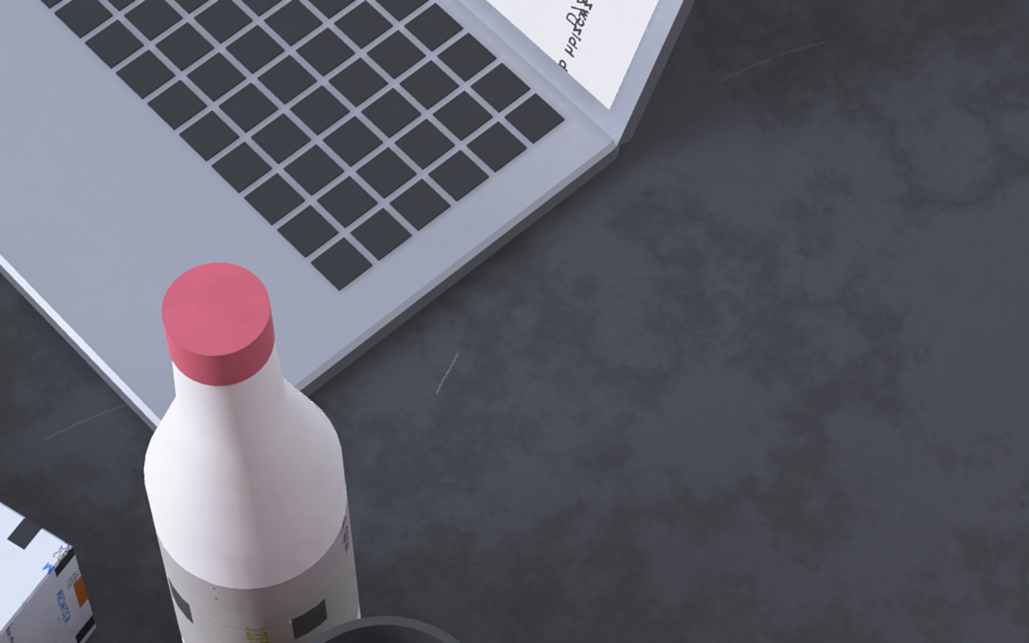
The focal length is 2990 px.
The range from the camera to the bottle at (x=245, y=476) is 34.2in.
As the crow flies, the bottle at (x=245, y=476) to the spot at (x=625, y=8) is 11.7in.
The distance from the camera to the spot at (x=201, y=232) comes out to 43.1in.
The image puts the spot at (x=625, y=8) at a depth of 43.0in.
